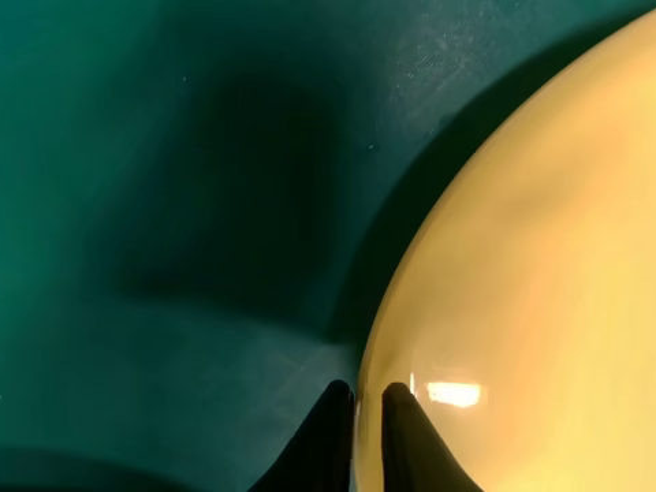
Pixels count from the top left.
- Kindly provide the distance between the yellow-green plate @ (612,274) and the turquoise tray @ (92,163). In inches, please.
= 4.8
- Can you tell how far the turquoise tray @ (92,163) is from the camera? In inches, please.
= 3.8
- what is distance of the yellow-green plate @ (612,274) to the camera
In inches, please.
= 4.1
